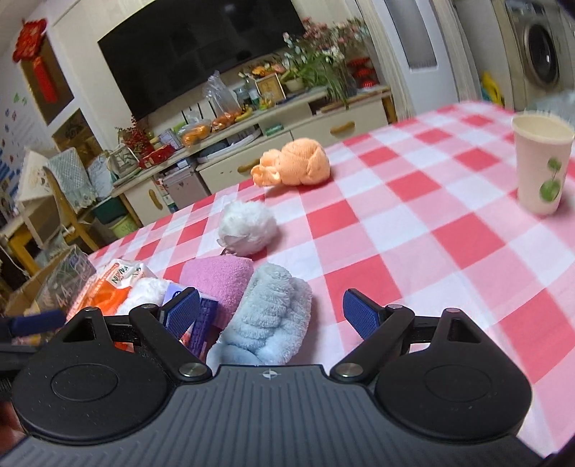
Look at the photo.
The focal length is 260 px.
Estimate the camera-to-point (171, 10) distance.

approx. 103.9 cm

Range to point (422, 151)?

approx. 31.5 cm

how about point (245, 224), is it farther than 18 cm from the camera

yes

